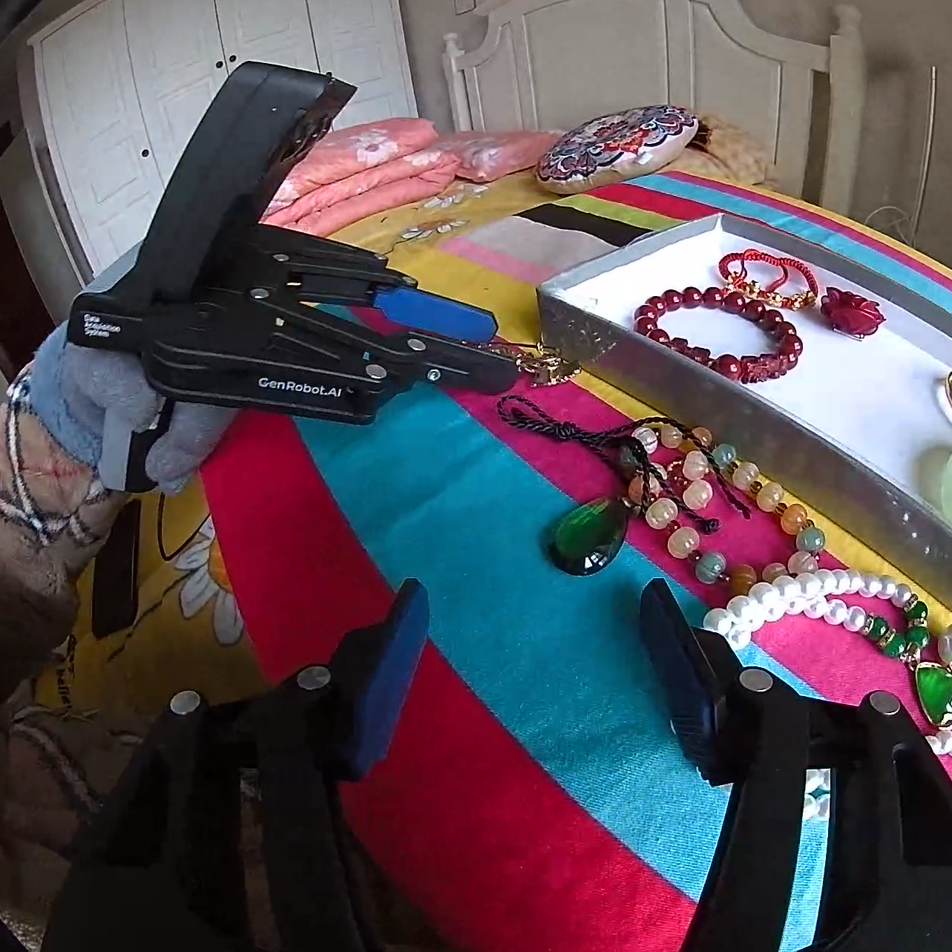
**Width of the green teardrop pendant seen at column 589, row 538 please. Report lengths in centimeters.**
2.0

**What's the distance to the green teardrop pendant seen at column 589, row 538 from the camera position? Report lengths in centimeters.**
13.7

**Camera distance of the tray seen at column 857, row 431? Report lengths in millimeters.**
154

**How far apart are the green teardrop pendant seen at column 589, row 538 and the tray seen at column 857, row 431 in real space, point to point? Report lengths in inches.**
4.9

